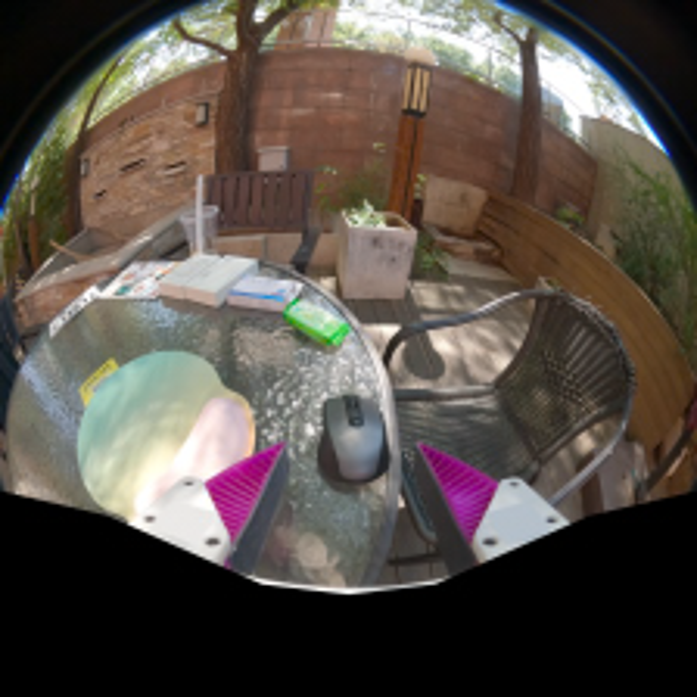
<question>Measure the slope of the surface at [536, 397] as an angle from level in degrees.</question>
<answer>around 78 deg</answer>
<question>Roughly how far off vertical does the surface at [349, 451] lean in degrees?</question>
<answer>around 71 deg</answer>
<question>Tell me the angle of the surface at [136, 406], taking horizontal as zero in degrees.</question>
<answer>around 1 deg</answer>
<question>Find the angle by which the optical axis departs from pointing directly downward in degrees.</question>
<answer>around 48 deg</answer>
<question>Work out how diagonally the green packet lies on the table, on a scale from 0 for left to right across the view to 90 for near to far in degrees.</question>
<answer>around 35 deg</answer>
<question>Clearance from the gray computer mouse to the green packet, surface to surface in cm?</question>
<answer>around 9.5 centimetres</answer>
